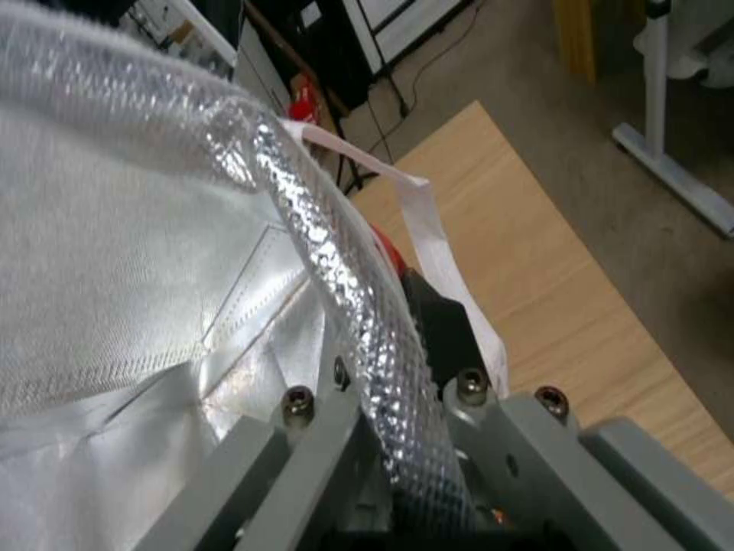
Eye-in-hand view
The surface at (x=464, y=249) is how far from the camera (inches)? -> 20.3 inches
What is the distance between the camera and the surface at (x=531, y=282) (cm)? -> 43.5 centimetres
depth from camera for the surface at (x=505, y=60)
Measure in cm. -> 201.4 centimetres
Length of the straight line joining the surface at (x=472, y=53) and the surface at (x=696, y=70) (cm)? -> 128.5 centimetres
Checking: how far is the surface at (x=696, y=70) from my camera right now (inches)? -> 44.4 inches
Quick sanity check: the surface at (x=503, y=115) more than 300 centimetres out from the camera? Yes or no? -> No
